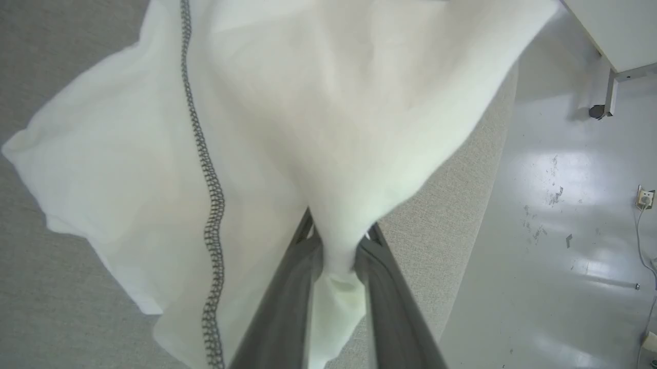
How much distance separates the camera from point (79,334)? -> 0.134 meters
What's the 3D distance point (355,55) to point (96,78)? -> 0.130 meters
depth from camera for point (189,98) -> 0.140 meters
